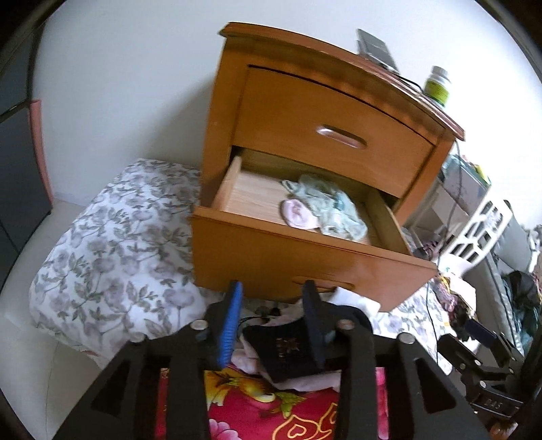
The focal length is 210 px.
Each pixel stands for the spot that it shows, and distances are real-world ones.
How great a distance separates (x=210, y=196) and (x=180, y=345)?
1.254ft

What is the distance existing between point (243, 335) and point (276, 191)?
0.31m

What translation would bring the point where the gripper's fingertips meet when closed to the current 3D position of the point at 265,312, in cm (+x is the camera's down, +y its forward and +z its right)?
(13.9, 30.0, -1.0)

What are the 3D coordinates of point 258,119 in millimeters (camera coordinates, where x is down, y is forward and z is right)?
(-191, 315, -19)

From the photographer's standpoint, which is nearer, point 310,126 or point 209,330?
point 209,330

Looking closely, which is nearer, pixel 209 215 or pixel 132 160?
pixel 209 215

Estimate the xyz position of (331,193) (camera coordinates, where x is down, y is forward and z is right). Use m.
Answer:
(-0.091, 0.463, 0.142)

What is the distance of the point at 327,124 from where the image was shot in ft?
1.02

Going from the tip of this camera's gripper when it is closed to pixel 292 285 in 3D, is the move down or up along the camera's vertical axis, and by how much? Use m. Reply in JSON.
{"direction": "down", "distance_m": 0.041}

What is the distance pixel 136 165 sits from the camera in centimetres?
69.1

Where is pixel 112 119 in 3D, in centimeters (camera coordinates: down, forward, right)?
(-50.1, 61.8, -69.8)

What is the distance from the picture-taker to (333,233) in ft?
1.31

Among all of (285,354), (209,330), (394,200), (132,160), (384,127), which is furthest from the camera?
(132,160)

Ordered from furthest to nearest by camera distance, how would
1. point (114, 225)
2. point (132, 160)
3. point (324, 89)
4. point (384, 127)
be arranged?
point (132, 160) > point (114, 225) > point (384, 127) > point (324, 89)

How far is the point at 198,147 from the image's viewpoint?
2.416ft

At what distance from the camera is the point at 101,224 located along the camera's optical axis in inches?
17.95

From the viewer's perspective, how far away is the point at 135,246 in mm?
451

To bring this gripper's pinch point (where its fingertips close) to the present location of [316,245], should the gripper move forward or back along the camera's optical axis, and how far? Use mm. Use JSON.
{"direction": "forward", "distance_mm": 100}

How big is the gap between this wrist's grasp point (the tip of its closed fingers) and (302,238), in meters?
0.11

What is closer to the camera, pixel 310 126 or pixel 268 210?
pixel 310 126

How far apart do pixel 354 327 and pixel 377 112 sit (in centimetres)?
35.6

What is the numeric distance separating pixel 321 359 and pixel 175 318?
0.39 m

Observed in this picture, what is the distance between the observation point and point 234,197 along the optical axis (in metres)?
0.40

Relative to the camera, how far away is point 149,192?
60.0 centimetres

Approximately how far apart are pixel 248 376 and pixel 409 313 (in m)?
0.56

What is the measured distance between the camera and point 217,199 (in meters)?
0.29

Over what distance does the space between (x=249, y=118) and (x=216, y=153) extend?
0.297ft
